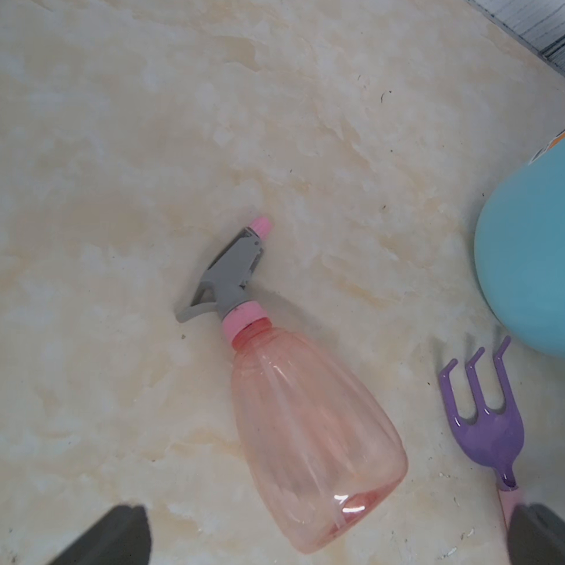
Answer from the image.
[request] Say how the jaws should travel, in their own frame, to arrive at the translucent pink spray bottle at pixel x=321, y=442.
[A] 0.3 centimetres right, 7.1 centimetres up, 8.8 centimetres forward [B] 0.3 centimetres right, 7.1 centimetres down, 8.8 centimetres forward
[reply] [B]
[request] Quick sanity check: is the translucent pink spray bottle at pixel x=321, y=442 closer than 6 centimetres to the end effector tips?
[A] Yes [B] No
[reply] [B]
